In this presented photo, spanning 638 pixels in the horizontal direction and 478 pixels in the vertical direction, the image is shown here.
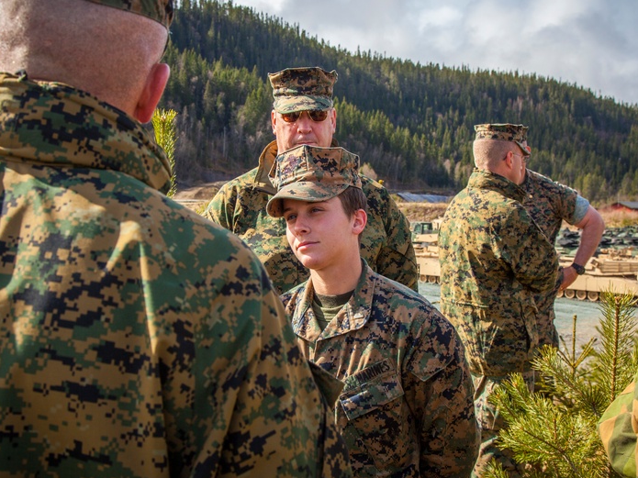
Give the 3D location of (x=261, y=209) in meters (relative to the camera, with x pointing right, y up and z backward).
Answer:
(-0.37, 0.19, -4.05)

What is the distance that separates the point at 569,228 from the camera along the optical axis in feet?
103

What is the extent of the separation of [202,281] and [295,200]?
57.4 inches

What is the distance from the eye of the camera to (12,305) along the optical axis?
118 centimetres

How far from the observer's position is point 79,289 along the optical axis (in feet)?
3.92

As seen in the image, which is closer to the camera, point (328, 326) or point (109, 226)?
point (109, 226)

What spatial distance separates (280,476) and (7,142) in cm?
86

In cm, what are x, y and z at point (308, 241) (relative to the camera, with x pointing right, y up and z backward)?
(-4, -1, -263)

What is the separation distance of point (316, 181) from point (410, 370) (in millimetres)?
916

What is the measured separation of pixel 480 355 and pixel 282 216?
239 centimetres

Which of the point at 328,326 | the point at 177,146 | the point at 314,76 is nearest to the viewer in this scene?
the point at 328,326

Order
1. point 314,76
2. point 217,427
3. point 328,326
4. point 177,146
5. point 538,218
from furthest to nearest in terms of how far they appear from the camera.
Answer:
point 177,146 > point 538,218 > point 314,76 > point 328,326 > point 217,427

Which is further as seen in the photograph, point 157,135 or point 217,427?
point 157,135

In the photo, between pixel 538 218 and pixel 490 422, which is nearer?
pixel 490 422

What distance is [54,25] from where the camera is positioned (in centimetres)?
132

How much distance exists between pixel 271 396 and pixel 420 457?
4.69 ft

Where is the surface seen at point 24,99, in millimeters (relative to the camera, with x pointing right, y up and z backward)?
(-586, 278, -1262)

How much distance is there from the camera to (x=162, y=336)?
1202 millimetres

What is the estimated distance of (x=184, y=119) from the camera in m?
79.1

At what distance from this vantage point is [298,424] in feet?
4.33

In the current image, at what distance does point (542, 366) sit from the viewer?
223 cm

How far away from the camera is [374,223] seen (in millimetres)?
3928

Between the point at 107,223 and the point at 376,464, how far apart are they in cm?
158
